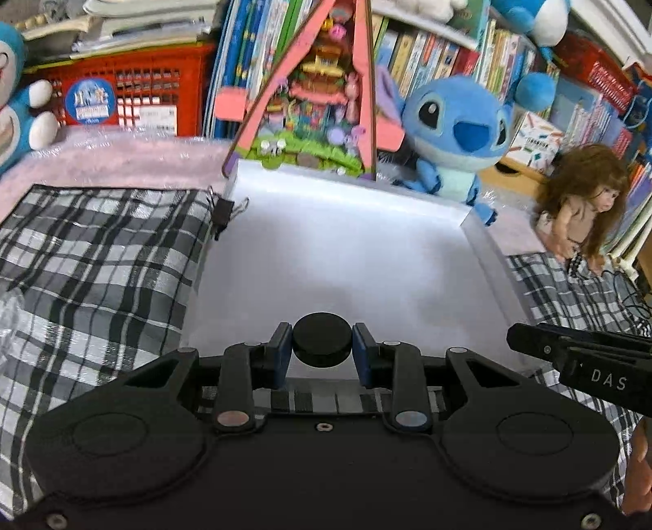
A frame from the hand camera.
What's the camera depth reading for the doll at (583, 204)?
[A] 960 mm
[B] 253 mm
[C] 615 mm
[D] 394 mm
[D] 394 mm
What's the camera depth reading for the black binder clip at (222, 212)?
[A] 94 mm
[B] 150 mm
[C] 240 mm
[C] 240 mm
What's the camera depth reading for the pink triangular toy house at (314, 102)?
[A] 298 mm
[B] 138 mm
[A] 298 mm
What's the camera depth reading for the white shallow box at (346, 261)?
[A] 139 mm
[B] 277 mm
[B] 277 mm
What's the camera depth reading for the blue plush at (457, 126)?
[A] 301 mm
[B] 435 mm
[A] 301 mm
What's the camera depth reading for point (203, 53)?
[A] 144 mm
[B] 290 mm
[B] 290 mm
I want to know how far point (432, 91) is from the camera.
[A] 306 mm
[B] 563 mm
[A] 306 mm
